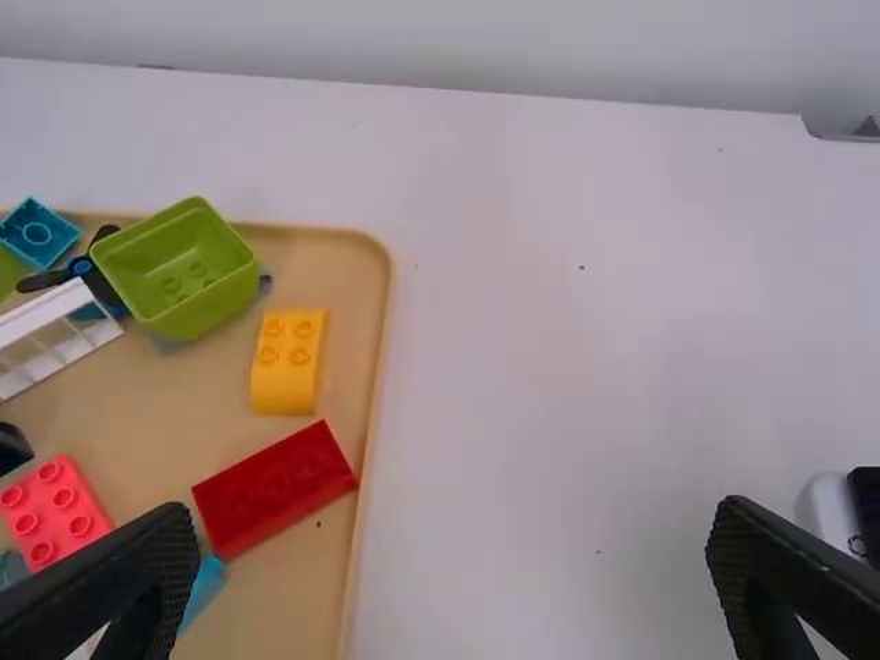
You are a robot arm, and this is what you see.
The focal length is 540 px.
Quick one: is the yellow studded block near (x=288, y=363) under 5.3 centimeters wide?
yes

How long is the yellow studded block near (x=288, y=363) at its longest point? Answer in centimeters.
Best guess, 5.7 centimeters.

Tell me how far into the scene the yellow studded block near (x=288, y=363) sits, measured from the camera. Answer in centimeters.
27.3 centimeters or so.

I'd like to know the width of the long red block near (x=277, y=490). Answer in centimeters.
3.6 centimeters

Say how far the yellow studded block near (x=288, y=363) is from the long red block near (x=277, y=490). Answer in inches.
They're about 2.6 inches apart.

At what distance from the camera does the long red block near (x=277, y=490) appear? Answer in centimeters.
It's 23.7 centimeters away.

